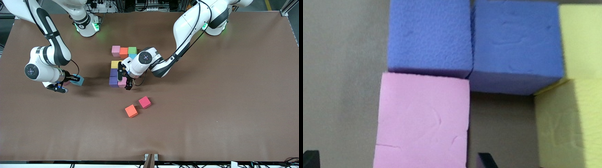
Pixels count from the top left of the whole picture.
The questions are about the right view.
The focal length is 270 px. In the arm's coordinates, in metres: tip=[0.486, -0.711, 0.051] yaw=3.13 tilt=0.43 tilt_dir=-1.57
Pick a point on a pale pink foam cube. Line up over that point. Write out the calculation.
Pale pink foam cube: at (421, 127)
Spot straight below the gripper: (398, 166)
Error right in the picture ≈ 0.015 m
Error up in the picture ≈ 0.023 m
Picture right, in the arm's axes = (cos(yaw), sin(yaw)) = (cos(3.13), sin(3.13)) = (-1.000, 0.012)
Picture up, in the arm's axes = (-sin(yaw), cos(yaw)) = (-0.012, -1.000)
Move = error right × picture right + error up × picture up = 0.015 × (-1.000, 0.012) + 0.023 × (-0.012, -1.000) = (-0.015, -0.023) m
Target = tip + move = (0.486, -0.711) + (-0.015, -0.023) = (0.471, -0.734) m
Length of the move = √((-0.015)² + (-0.023)²) = 0.027 m
Lined up to begin with (within 0.02 m)? 0.027 ≥ 0.02, so no
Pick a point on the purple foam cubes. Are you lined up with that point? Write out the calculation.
Purple foam cubes: at (430, 34)
Spot straight below the gripper: (398, 166)
Error right in the picture ≈ 0.023 m
Error up in the picture ≈ 0.087 m
Picture right, in the arm's axes = (cos(yaw), sin(yaw)) = (cos(3.13), sin(3.13)) = (-1.000, 0.012)
Picture up, in the arm's axes = (-sin(yaw), cos(yaw)) = (-0.012, -1.000)
Move = error right × picture right + error up × picture up = 0.023 × (-1.000, 0.012) + 0.087 × (-0.012, -1.000) = (-0.024, -0.087) m
Target = tip + move = (0.486, -0.711) + (-0.024, -0.087) = (0.462, -0.798) m
Length of the move = √((-0.024)² + (-0.087)²) = 0.090 m
Lined up (within 0.02 m)? 0.090 ≥ 0.02, so no
